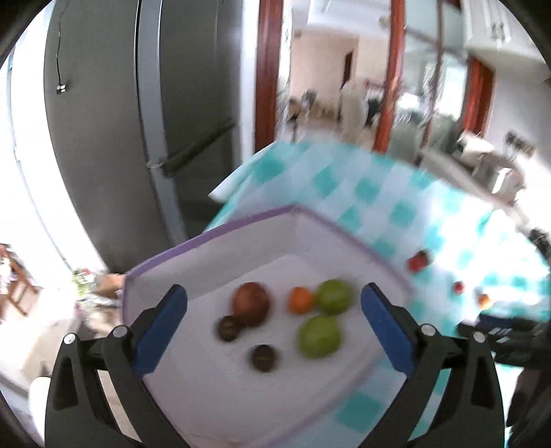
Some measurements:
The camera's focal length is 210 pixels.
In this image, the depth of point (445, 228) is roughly 42.8 centimetres.
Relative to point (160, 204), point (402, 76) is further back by 29.5 centimetres.
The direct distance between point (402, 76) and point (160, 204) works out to 141.2 centimetres.
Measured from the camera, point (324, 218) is 34.5 centimetres away.
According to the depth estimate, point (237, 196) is 37.1 centimetres from the camera.
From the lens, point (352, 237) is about 31.7 centimetres away.
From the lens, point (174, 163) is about 50.3 centimetres away.
